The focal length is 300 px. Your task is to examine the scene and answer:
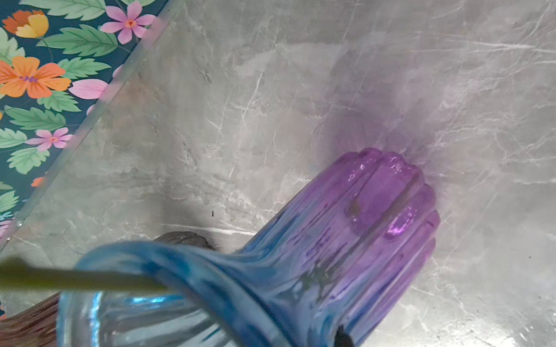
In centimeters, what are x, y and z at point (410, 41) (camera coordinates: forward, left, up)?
(24.5, -11.3, 10.4)

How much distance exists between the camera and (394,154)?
0.26m

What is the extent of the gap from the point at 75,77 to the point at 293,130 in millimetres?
300

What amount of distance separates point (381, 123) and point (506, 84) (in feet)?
0.32

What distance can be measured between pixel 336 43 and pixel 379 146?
9.9 cm

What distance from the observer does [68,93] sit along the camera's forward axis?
0.43m

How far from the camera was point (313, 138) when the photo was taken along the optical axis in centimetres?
30.1

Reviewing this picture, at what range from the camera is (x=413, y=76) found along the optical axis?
24.6cm

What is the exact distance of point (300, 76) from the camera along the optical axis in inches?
11.91

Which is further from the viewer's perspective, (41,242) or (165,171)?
(41,242)

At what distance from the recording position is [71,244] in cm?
56.1

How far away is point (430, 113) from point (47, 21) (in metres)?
0.39

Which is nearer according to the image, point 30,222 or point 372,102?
point 372,102

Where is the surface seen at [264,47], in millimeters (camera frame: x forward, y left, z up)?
(321, 11, 123)

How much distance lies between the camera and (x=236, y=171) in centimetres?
35.6

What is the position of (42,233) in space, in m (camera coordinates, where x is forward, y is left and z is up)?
(0.611, 0.437, -0.106)

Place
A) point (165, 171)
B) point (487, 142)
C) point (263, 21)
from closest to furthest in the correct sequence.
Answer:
point (487, 142)
point (263, 21)
point (165, 171)

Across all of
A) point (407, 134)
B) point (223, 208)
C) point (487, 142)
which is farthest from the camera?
point (223, 208)

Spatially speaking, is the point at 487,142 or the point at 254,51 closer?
the point at 487,142

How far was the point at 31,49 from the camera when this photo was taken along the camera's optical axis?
35.9cm

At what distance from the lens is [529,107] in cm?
20.6

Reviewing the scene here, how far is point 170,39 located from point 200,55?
0.179 ft

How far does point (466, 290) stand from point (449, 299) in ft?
0.06
